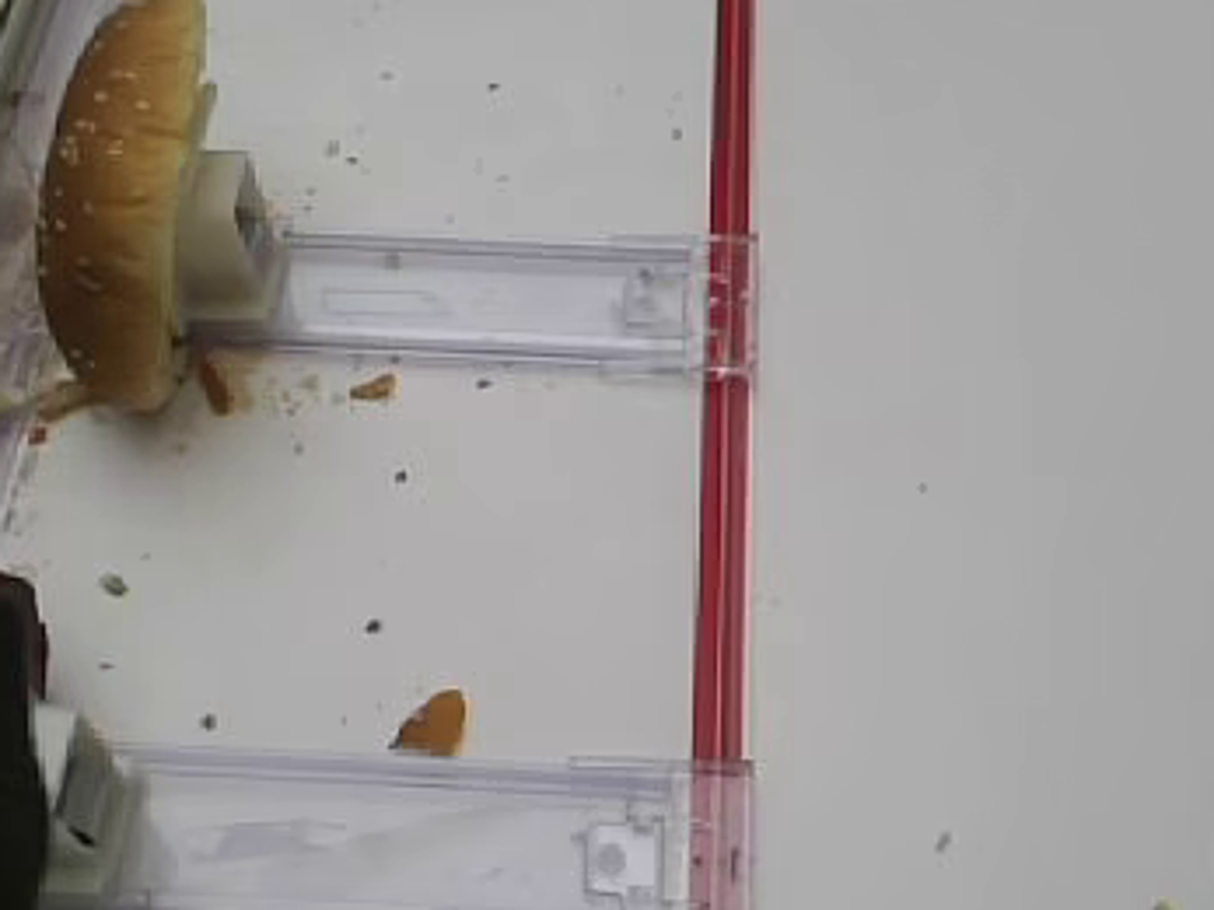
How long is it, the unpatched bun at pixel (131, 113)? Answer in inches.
Measured end to end, the unpatched bun at pixel (131, 113) is approximately 3.3 inches.
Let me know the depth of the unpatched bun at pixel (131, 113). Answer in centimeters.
The z-distance from the camera to the unpatched bun at pixel (131, 113) is 34.3 centimeters.
